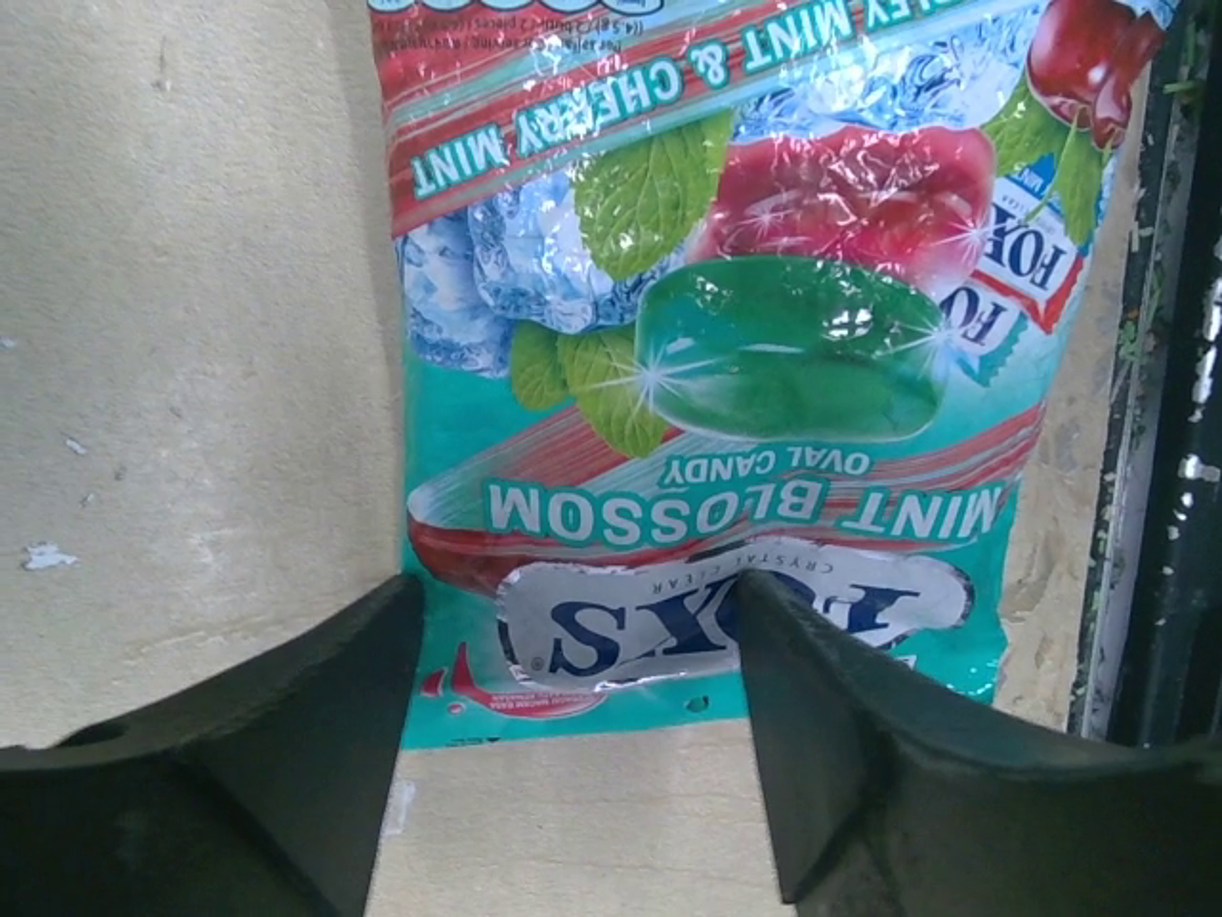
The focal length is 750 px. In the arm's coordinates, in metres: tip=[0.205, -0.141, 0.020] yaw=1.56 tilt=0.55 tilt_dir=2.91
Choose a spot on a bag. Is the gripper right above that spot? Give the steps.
Bag: at (745, 258)
Going straight down, the gripper lands at: (579, 589)
Error right in the image ≈ 0.023 m
Error up in the image ≈ 0.064 m
Image right, in the arm's axes = (cos(yaw), sin(yaw)) = (cos(1.56), sin(1.56)) = (0.011, 1.000)
Image up, in the arm's axes = (-sin(yaw), cos(yaw)) = (-1.000, 0.011)
Move = error right · image right + error up · image up = 0.023 · (0.011, 1.000) + 0.064 · (-1.000, 0.011) = (-0.064, 0.024) m
Target = tip + move = (0.205, -0.141) + (-0.064, 0.024) = (0.141, -0.117) m
Distance to move = √((-0.064)² + 0.024²) = 0.068 m
Lined up (within 0.02 m)? 0.068 ≥ 0.02, so no
